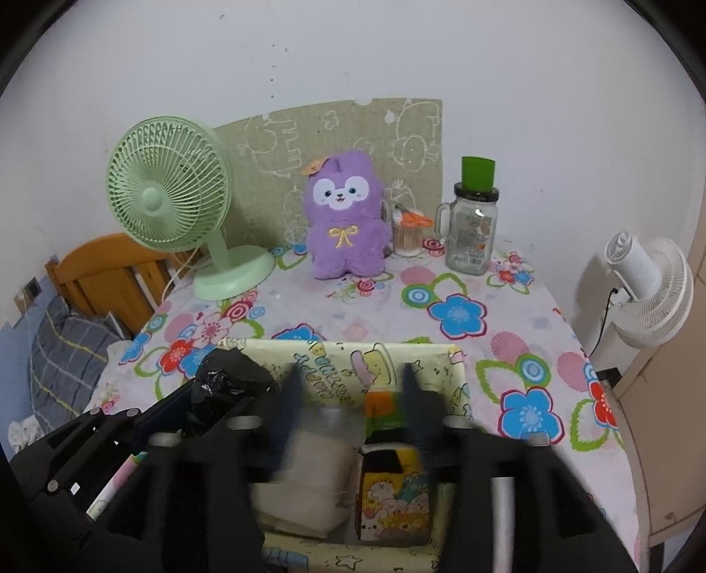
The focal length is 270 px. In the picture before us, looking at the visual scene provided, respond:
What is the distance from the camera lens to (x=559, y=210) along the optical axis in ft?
1.481

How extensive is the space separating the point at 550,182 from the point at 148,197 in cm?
71.7

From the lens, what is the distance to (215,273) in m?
0.466

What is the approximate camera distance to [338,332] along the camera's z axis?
349 mm

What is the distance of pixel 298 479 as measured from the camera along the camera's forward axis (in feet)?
0.569

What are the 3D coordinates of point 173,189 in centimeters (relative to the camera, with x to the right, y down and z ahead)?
(-23.0, -14.6, 27.5)

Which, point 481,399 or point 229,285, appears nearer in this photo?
point 481,399

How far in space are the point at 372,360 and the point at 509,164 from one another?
485 millimetres

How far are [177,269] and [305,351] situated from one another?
563 millimetres

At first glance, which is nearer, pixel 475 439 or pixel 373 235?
pixel 475 439

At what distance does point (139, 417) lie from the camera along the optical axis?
90 mm

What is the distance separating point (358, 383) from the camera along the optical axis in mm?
212

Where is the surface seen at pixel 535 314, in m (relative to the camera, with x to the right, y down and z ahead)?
(0.268, 0.019, 0.327)

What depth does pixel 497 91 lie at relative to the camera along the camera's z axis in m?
0.329

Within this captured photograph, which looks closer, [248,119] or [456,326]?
[456,326]

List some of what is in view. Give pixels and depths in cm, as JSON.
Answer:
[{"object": "table", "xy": [508, 318], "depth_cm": 33.1}, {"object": "white soft pack", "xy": [305, 481], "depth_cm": 17.2}, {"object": "yellow cartoon-print snack pouch", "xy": [393, 498], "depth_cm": 14.7}]

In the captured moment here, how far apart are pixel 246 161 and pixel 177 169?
22.5cm

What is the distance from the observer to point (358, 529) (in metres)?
0.138
